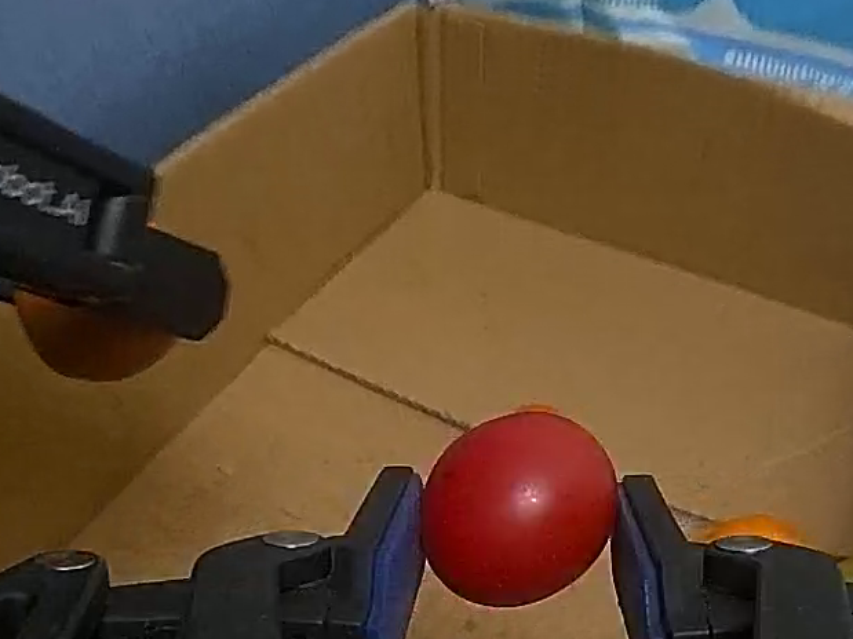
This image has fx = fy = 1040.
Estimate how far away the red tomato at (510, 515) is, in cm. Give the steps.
Physical size ≈ 2.8 cm
Edge pixels: (443, 583), (591, 435)
Size in the image = √((591 - 443)² + (583 - 435)²) = 209 px
Distance from the camera = focal length × physical size / size in the image = 1040 × 2.8 / 209 = 13.9 cm
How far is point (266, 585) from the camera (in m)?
0.09
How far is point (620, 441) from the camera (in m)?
0.39
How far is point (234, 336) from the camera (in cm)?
40.4
